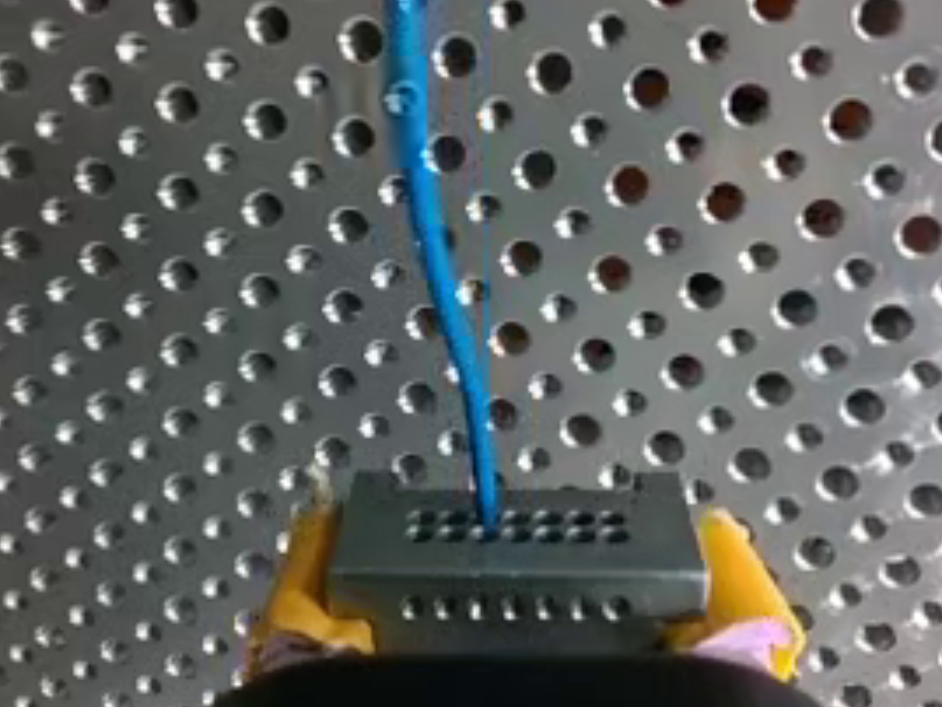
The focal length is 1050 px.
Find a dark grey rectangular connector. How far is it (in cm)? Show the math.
Pixel: (565, 582)
Edges: (334, 563), (702, 563)
Apparent size = 702 - 334 = 368 px
True size ≈ 4.0 cm
Distance from the camera = focal length × true size / apparent size = 1050 × 4.0 / 368 = 11.4 cm
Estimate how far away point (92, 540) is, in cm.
29.1
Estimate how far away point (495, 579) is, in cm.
11.4
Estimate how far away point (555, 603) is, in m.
0.115
